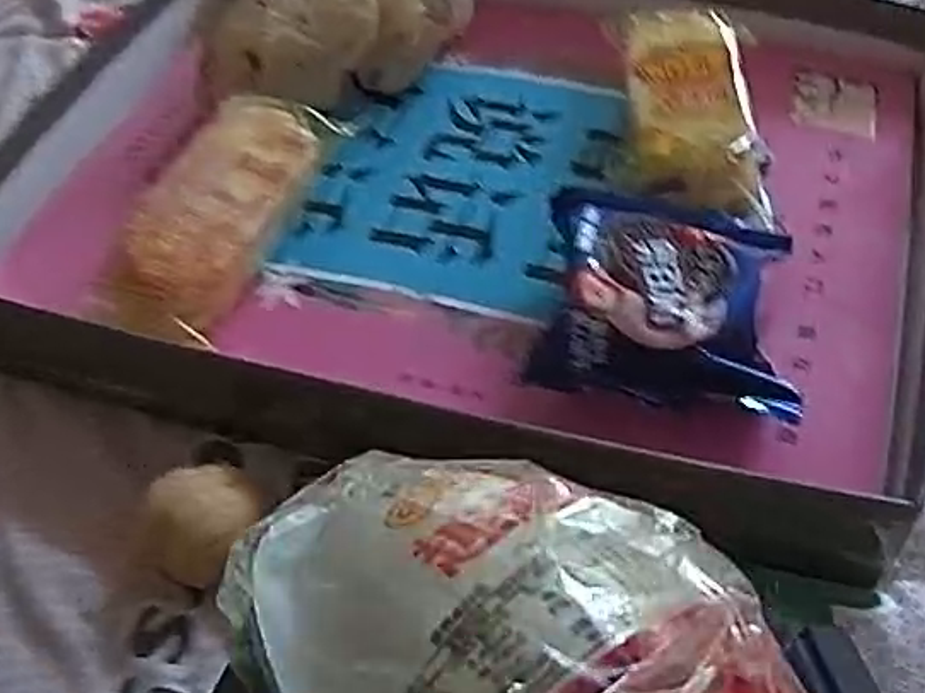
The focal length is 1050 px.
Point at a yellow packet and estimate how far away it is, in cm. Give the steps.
Pixel: (688, 93)
Edge pixels: (628, 123), (751, 112)
Apparent span = √((751 − 628)² + (123 − 112)²) = 123 px
Real span ≈ 3.9 cm
Depth = focal length × real span / apparent span = 1050 × 3.9 / 123 = 33.3 cm
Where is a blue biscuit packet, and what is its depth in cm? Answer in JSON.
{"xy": [659, 301], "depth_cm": 26.7}
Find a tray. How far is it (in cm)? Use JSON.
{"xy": [393, 316], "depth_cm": 30.2}
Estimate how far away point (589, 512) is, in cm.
9.9
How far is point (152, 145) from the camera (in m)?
0.359
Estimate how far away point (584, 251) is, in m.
0.280
